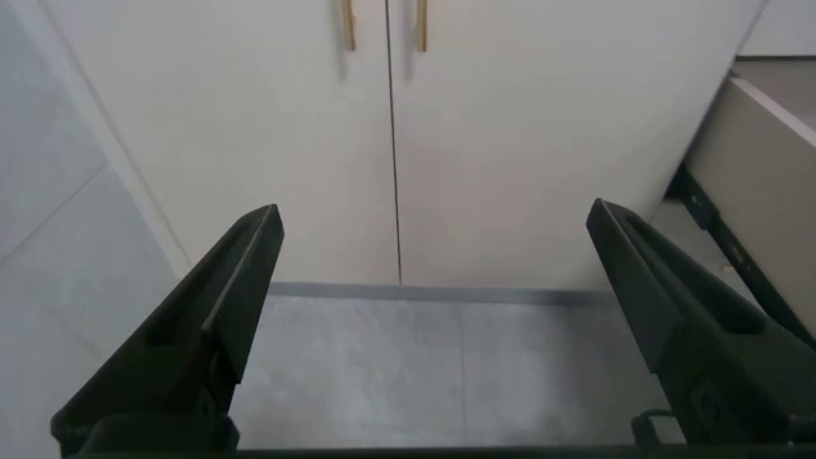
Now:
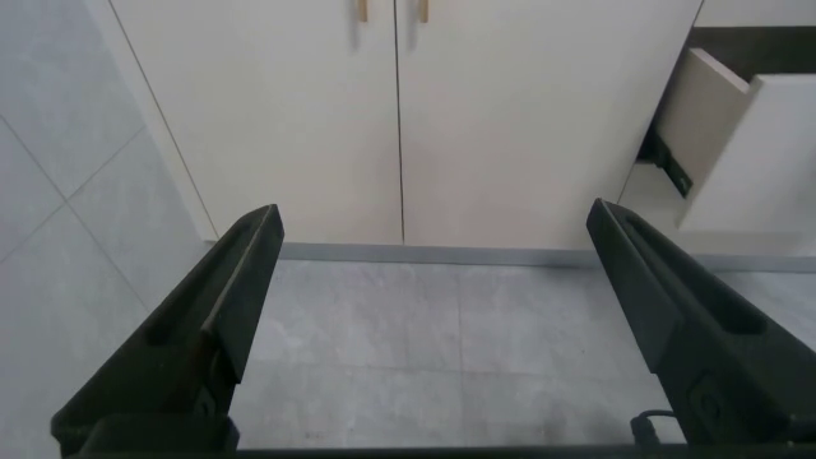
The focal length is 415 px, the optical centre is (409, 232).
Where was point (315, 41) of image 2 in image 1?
[296, 70]
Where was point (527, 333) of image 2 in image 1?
[537, 384]
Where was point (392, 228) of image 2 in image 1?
[386, 264]
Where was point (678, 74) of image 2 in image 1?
[717, 108]
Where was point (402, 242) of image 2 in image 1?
[398, 281]
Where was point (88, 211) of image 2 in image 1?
[34, 268]
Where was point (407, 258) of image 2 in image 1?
[405, 294]
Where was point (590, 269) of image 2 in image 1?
[605, 307]
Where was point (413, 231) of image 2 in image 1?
[411, 265]
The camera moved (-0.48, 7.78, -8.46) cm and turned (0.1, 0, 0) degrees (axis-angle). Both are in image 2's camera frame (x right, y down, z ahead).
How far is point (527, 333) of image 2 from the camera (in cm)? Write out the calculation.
Match in image 1: (537, 384)
Lens distortion: small
Corrected for the turn = (537, 384) rotated by (-0.1, 0, 0) degrees = (537, 385)
Parallax in y = 385 − 333 = 52 px
Pixels from centre = 385 − 232 = 153 px
Depth = (focal length × move down − pixels from centre × move ahead) / parallax = (415 × 7.78 − 153 × (-8.46)) / 52 = (3228.7 − (-1294.38)) / 52 = 4523.08 / 52 = 87.0 cm
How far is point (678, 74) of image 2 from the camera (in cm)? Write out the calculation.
Match in image 1: (717, 108)
Lens distortion: small
Corrected for the turn = (717, 108) rotated by (-0.1, 0, 0) degrees = (717, 109)
Parallax in x = 717 − 678 = 39 px
Pixels from centre = 717 − 409 = 308 px
Depth = (focal length × move right − pixels from centre × move ahead) / parallax = (415 × (-0.48) − 308 × (-8.46)) / 39 = (-199.2 − (-2605.68)) / 39 = 2406.48 / 39 = 61.7 cm
